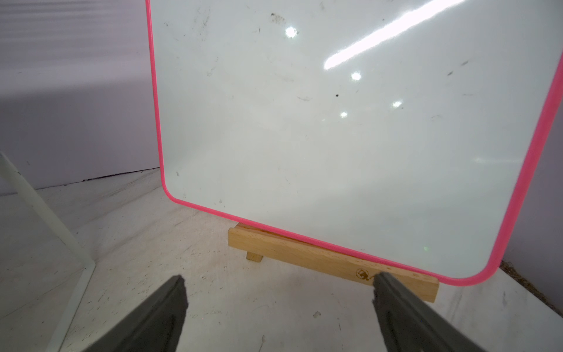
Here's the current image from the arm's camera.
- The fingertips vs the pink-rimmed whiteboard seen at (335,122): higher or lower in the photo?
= Lower.
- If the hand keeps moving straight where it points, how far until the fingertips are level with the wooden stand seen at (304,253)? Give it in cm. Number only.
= 7
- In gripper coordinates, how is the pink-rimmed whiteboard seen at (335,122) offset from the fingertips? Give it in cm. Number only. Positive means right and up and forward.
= 5, 5, 11
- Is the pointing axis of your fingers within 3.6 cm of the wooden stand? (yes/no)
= No.
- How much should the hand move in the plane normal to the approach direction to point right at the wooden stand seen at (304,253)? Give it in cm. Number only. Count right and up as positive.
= 2, -6
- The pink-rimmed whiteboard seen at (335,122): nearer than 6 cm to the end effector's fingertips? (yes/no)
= No.
